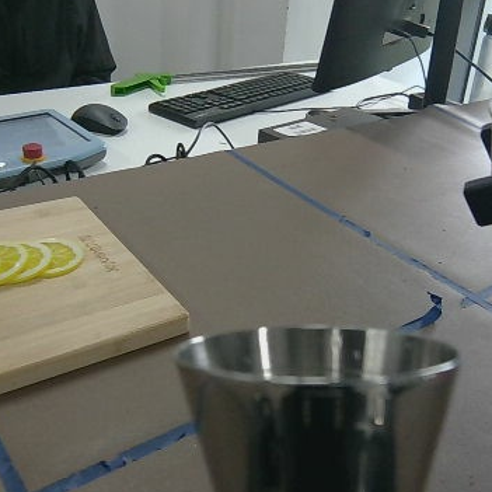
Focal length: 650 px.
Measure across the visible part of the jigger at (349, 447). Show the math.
True size ≈ 3.9 cm
Edge pixels: (202, 447), (435, 447)
Size in the image = 435 - 202 = 233 px
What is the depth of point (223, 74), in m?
1.555
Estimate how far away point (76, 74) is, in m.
1.696
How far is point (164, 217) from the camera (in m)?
0.671
